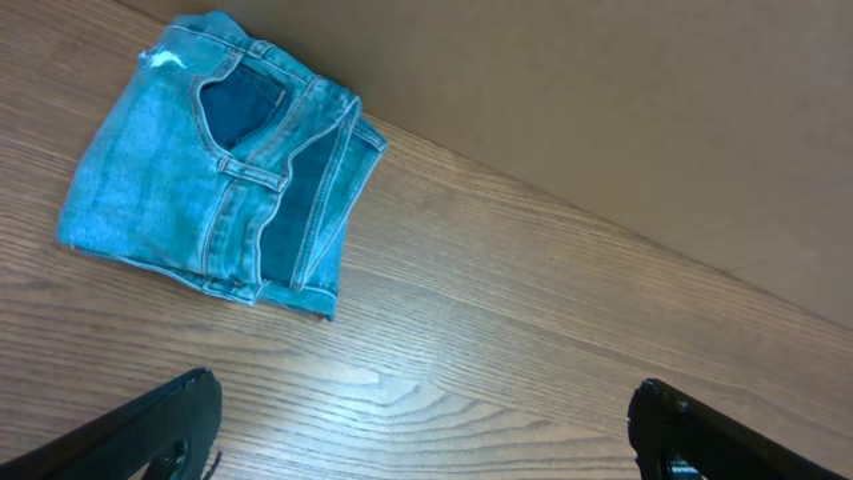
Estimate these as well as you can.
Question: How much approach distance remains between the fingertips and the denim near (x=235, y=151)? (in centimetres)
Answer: It's 25.2 centimetres.

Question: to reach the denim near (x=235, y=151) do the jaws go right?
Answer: nope

